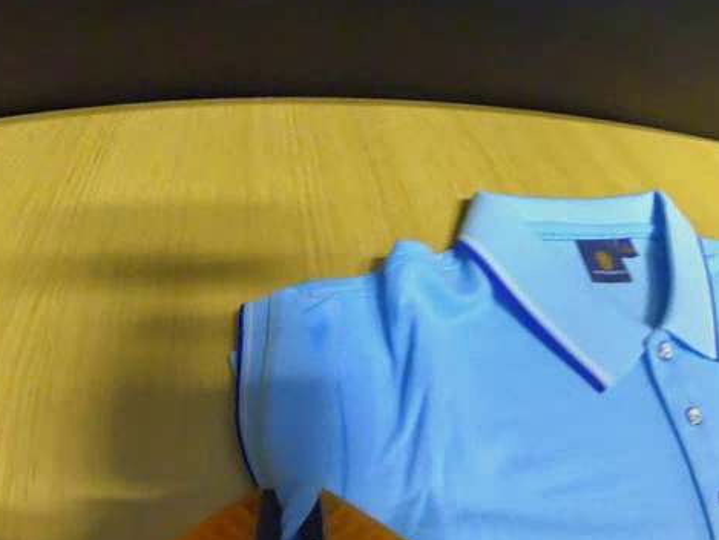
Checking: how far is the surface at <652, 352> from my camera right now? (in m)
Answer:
0.198 m
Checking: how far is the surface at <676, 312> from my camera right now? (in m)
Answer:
0.213 m
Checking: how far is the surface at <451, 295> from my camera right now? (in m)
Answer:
0.204 m
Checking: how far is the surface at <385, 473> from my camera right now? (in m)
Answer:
0.152 m
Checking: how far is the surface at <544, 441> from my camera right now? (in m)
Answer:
0.166 m
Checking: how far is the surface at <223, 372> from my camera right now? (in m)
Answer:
0.174 m
